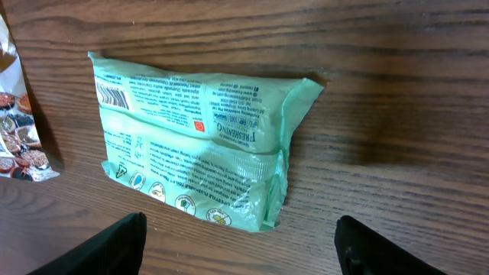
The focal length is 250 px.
Prompt: Is `depth(the teal packet at pixel column 199, row 127) - depth(the snack packet at pixel column 24, row 163)` negative or positive?
Response: Negative

Prompt: To keep a tool well away from the snack packet at pixel column 24, row 163, on which side of the teal packet at pixel column 199, row 127 should it wait, left or right in the image?
Response: Right

Prompt: Which half of the photo should I crop off to keep the snack packet at pixel column 24, row 163, right or left?
Response: Right

Prompt: In 'the snack packet at pixel column 24, row 163 is ___ the camera than the teal packet at pixel column 199, row 127', which phrase, farther from or closer to, would make the sentence wrong?
Response: Closer to

